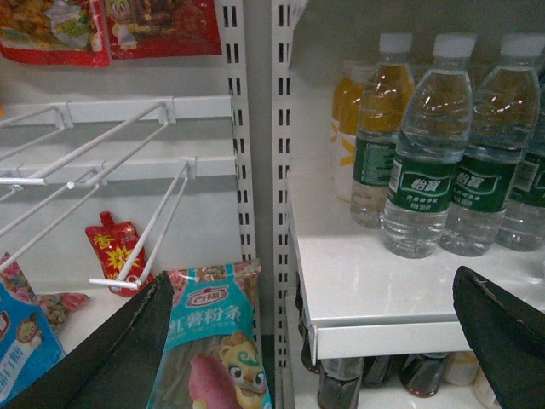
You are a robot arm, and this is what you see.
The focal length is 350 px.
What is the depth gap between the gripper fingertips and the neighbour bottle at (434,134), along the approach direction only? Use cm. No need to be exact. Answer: approx. 24 cm
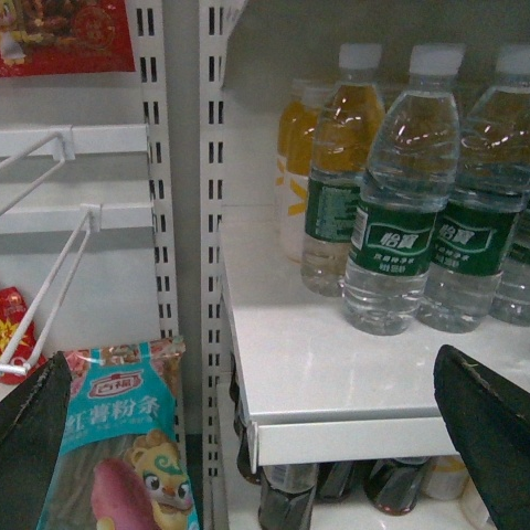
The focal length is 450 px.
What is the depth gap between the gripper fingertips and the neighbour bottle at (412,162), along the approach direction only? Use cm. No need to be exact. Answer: approx. 24 cm
